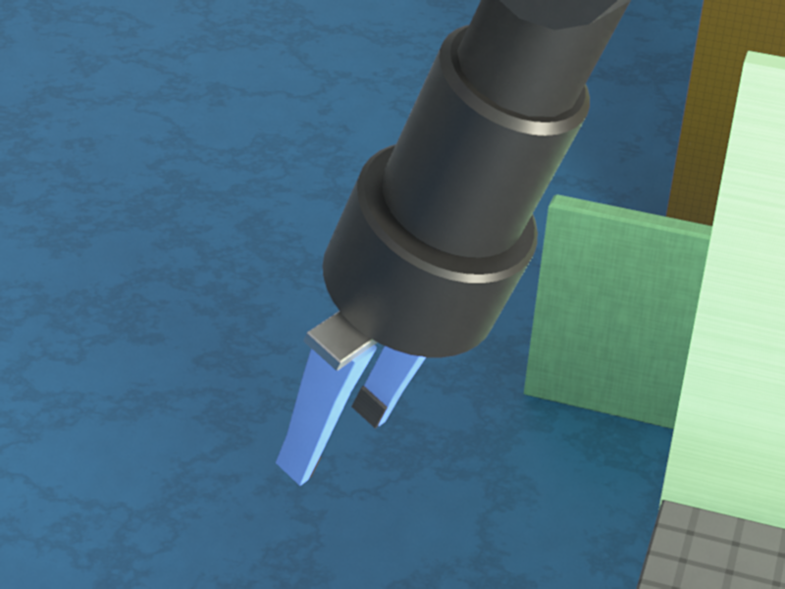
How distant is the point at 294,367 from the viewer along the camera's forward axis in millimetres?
2415

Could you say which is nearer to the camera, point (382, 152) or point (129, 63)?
point (382, 152)

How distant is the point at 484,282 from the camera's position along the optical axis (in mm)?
647

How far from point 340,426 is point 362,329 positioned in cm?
164.4

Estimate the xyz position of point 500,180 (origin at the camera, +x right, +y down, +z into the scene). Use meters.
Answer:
(0.038, -0.040, 0.617)

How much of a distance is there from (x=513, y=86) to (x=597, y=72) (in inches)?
109.69

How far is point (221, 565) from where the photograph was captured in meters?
2.054

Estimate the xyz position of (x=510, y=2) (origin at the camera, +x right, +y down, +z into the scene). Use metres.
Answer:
(0.038, -0.093, 0.564)

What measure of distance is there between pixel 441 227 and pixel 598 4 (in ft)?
0.397

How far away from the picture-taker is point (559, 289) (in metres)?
2.297

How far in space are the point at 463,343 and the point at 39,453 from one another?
1.617 metres

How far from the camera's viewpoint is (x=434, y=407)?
92.80 inches

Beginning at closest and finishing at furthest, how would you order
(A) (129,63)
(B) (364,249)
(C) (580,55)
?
(C) (580,55)
(B) (364,249)
(A) (129,63)

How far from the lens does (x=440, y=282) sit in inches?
25.32

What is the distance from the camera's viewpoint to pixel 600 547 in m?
2.132

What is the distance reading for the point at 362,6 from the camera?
11.581 ft

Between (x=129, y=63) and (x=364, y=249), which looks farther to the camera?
(x=129, y=63)

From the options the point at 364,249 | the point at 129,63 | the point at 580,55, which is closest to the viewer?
the point at 580,55

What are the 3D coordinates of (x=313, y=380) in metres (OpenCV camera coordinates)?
(-0.031, 0.034, 0.696)

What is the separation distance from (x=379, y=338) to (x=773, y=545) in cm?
52.4

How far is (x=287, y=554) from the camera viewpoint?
2080mm

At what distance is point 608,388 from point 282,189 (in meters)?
0.745
